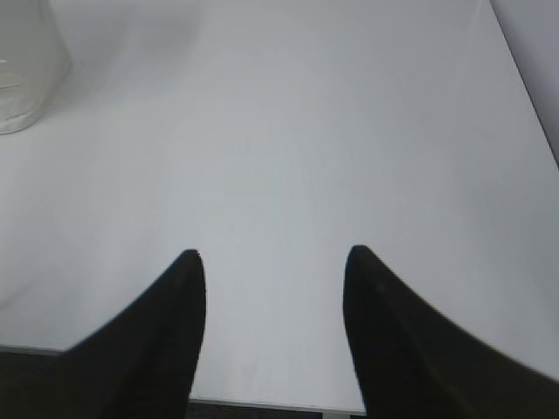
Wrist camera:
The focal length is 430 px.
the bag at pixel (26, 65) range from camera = 38.1 cm
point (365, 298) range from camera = 9.9 cm
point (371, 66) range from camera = 45.5 cm
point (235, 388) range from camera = 31.5 cm
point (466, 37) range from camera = 47.3 cm
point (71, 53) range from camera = 46.8 cm
